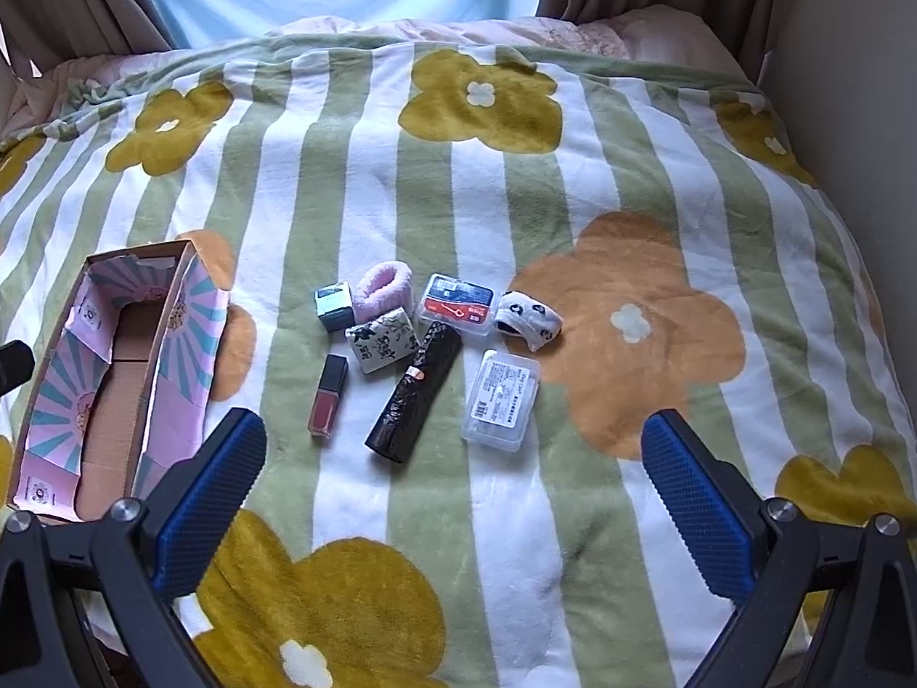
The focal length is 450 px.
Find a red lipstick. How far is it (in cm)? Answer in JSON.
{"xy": [326, 396], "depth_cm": 41.0}
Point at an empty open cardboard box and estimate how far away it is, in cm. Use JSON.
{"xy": [117, 394], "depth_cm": 40.3}
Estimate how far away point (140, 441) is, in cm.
28.7
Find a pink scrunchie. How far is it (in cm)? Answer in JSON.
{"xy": [384, 289], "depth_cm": 44.1}
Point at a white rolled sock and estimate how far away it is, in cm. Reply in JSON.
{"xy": [529, 320], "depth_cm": 44.5}
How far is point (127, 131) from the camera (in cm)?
66.9
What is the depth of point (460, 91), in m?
0.634
